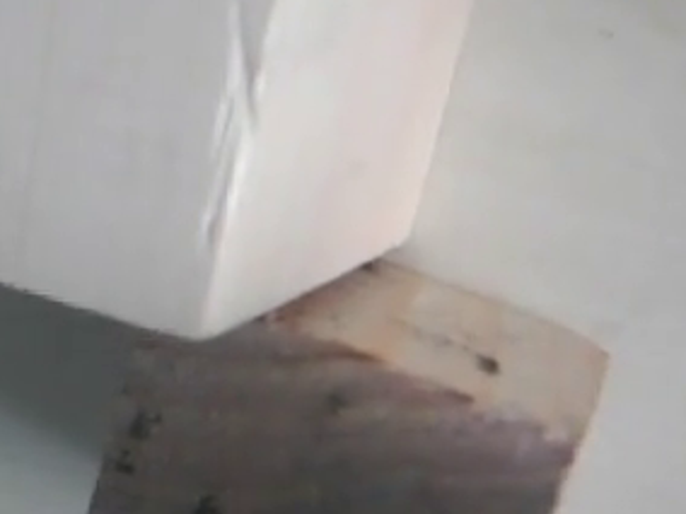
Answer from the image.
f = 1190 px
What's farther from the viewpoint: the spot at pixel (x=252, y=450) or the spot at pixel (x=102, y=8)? The spot at pixel (x=252, y=450)
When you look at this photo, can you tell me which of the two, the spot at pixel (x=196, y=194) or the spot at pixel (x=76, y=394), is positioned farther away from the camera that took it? The spot at pixel (x=76, y=394)
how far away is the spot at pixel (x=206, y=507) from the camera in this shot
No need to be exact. 13 cm
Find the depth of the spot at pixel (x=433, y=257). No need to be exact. 17 cm
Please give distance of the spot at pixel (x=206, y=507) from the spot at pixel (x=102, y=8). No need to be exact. 6 cm
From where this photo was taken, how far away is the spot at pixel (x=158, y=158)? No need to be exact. 9 cm
